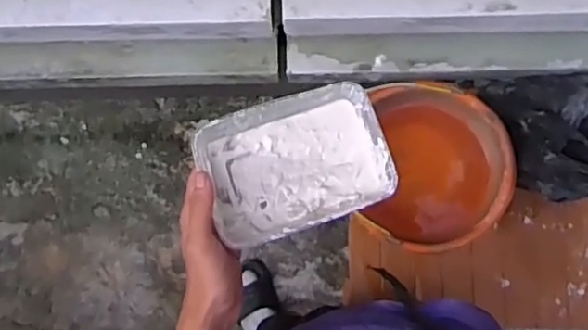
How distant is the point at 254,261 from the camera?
155.0 centimetres

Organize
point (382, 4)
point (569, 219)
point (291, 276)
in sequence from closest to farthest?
1. point (382, 4)
2. point (569, 219)
3. point (291, 276)

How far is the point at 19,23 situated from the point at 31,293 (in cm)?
89.0

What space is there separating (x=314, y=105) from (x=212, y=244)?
16.6 centimetres

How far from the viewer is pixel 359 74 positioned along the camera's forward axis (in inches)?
45.91

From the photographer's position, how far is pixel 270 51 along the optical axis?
3.740ft

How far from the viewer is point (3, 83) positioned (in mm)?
1169

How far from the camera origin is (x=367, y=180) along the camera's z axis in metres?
0.579

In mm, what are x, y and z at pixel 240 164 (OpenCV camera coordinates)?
(-49, 0, 569)

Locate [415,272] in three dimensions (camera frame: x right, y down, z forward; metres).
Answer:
(0.223, 0.199, 1.141)

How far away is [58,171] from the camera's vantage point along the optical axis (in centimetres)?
160.9

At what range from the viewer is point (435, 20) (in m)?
0.890

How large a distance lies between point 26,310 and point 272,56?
94.3 cm

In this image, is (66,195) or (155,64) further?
(66,195)

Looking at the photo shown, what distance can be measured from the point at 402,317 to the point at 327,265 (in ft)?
3.054

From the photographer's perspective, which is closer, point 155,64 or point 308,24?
point 308,24

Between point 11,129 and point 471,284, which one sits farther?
point 11,129

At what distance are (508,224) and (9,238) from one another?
1.208 meters

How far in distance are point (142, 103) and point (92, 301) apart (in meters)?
0.521

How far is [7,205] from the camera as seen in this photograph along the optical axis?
1.593m

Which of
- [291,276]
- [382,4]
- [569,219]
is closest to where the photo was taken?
[382,4]

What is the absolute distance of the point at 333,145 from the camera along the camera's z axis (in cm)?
58.6

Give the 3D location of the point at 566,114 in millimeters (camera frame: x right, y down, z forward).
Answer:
(429, -80, 976)
